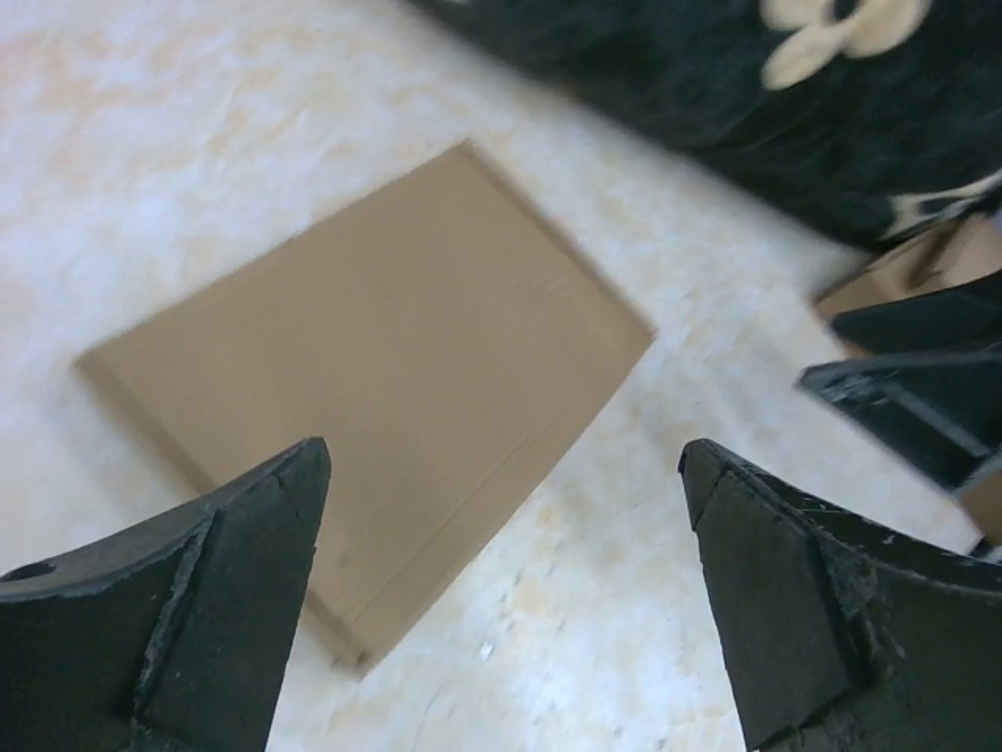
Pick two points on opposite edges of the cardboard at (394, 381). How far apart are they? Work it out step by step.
Actual size: about 18.0 cm
Opposite edges: (277, 250), (511, 513)
Size in the image = sqrt((511 - 277)^2 + (513 - 250)^2) = 352 px
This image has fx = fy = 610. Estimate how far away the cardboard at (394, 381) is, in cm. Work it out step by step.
Depth = focal length * actual size / size in the image = 610 * 18.0 / 352 = 31.2 cm
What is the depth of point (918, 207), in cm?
53.1
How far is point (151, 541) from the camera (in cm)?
8.6
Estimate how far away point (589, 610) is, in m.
0.365
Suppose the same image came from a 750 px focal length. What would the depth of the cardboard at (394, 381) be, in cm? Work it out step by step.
Depth = focal length * actual size / size in the image = 750 * 18.0 / 352 = 38.4 cm
